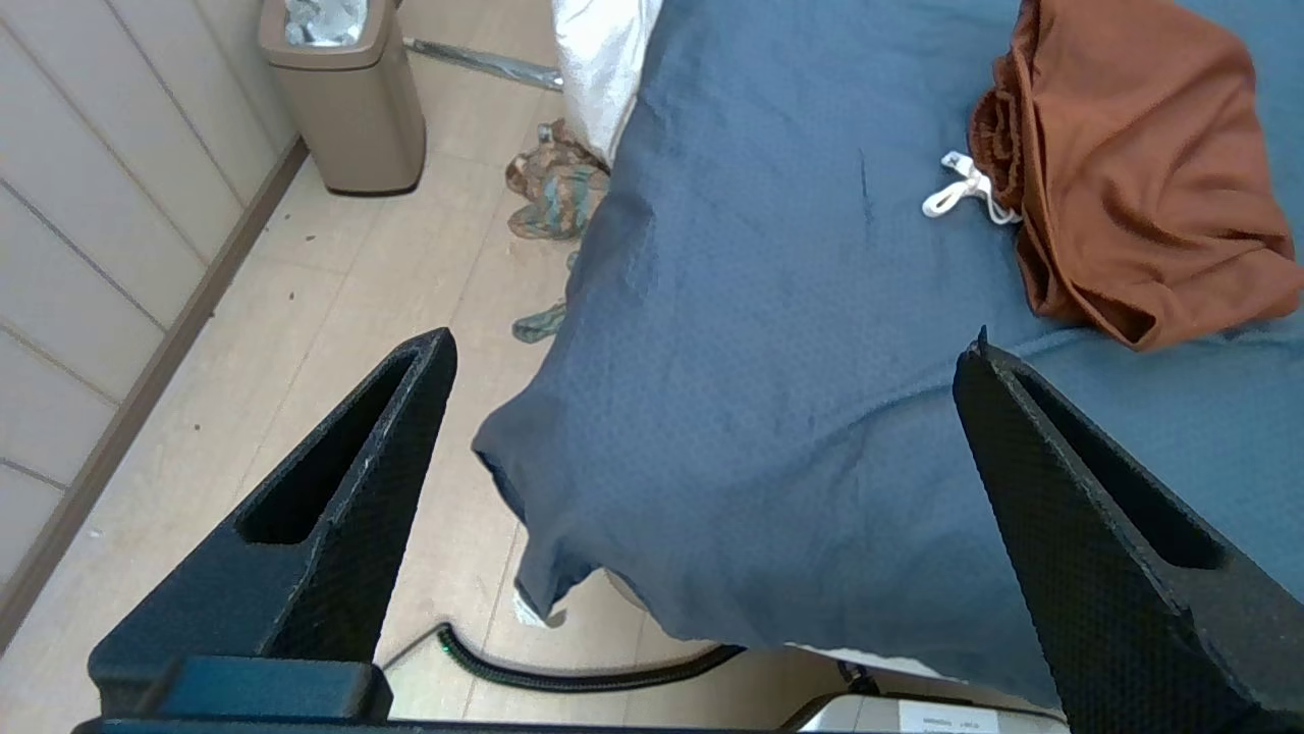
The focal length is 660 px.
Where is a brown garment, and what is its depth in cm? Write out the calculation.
Pixel: (1130, 173)
Edge pixels: (992, 198), (1262, 132)
Size in the image = sqrt((1262 - 992)**2 + (198 - 132)**2) = 278 px
Physical size ~ 19.6 cm
Depth = focal length * physical size / size in the image = 660 * 19.6 / 278 = 46.5 cm
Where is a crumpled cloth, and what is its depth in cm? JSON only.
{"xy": [554, 189], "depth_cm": 101.2}
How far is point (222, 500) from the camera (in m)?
0.869
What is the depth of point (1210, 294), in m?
0.427
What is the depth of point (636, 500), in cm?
40.1
